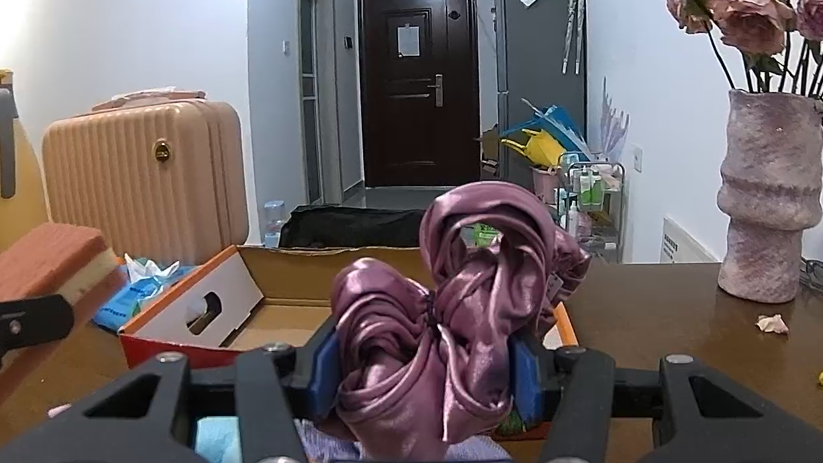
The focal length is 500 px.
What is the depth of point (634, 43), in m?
1.752
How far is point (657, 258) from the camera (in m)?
1.527
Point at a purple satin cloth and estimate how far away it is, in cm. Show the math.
Location: (425, 361)
Edge pixels: (364, 450), (511, 184)
Size in pixels = √((511 − 364)² + (450 − 184)²) = 304 px
True size ≈ 7.6 cm
Distance = focal length × true size ÷ size in pixels = 500 × 7.6 ÷ 304 = 12.5 cm
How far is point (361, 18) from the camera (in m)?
4.591
